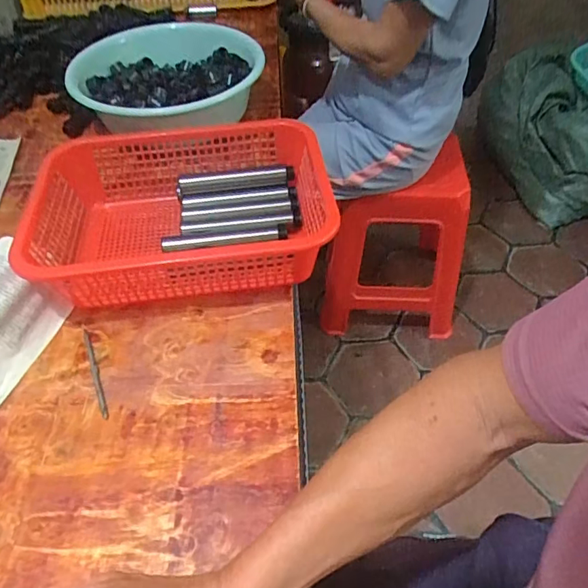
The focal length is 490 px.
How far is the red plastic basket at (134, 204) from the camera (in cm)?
59.7
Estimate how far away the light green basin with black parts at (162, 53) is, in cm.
79.5
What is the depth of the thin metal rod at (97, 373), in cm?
49.6
